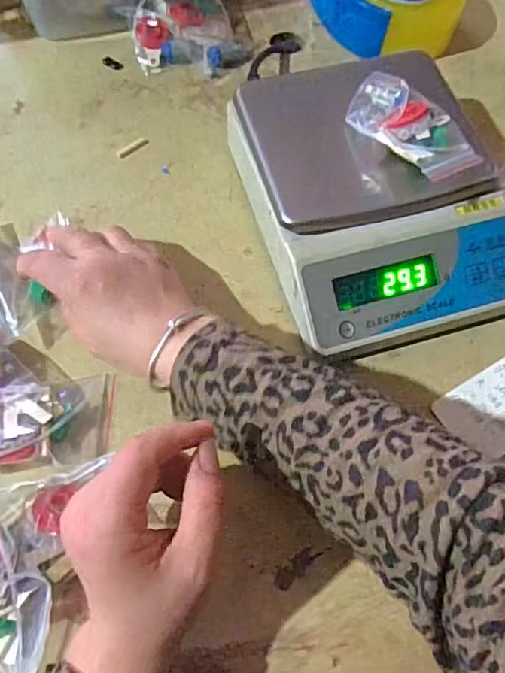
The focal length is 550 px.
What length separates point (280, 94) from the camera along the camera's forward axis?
0.524 metres

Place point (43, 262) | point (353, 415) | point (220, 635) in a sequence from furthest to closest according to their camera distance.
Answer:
point (43, 262)
point (220, 635)
point (353, 415)

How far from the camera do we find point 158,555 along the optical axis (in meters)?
0.270

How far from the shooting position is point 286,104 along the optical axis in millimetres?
527

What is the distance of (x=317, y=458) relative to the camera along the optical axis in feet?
0.998

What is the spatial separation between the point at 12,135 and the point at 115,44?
5.99 inches

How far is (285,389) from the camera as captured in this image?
0.326m

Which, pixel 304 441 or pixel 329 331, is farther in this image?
pixel 329 331

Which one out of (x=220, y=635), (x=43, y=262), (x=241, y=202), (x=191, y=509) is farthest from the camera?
(x=241, y=202)

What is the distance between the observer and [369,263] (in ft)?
1.372

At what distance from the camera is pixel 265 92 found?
0.522m

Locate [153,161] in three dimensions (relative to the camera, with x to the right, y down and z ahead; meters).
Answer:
(-0.092, -0.164, 0.521)

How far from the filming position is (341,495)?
0.971ft

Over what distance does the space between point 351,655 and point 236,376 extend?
0.192 meters

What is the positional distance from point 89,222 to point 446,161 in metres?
0.297

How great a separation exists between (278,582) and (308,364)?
0.149 metres

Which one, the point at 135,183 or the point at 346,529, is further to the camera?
the point at 135,183

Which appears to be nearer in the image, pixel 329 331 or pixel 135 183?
pixel 329 331

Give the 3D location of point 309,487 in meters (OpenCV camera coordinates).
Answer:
(0.032, 0.086, 0.312)

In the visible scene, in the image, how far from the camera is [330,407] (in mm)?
311

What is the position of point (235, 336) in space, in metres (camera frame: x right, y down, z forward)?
(-0.011, 0.000, 0.362)

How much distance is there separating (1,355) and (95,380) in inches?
2.68

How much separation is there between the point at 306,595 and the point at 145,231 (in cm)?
31.7
